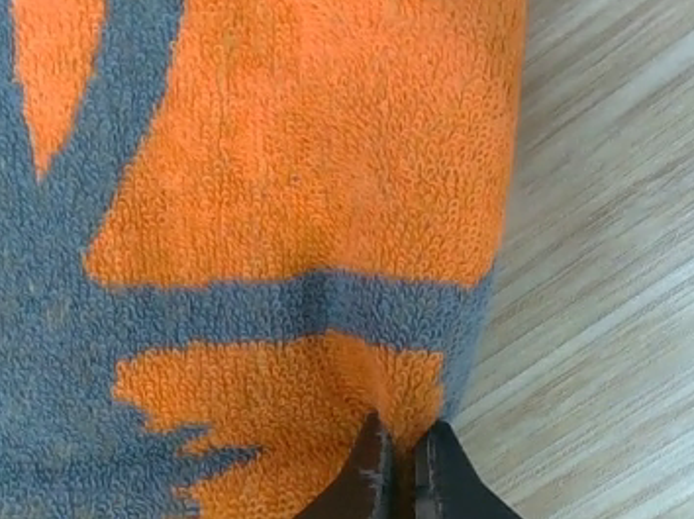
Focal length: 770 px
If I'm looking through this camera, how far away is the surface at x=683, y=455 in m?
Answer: 0.139m
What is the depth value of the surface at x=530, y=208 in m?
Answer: 0.144m
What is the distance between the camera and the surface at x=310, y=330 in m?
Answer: 0.142m
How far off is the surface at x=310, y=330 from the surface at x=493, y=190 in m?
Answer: 0.041m
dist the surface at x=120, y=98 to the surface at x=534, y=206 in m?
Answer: 0.078m
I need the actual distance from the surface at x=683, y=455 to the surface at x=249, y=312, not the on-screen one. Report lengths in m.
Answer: 0.087m
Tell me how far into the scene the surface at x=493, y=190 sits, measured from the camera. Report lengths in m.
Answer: 0.132m
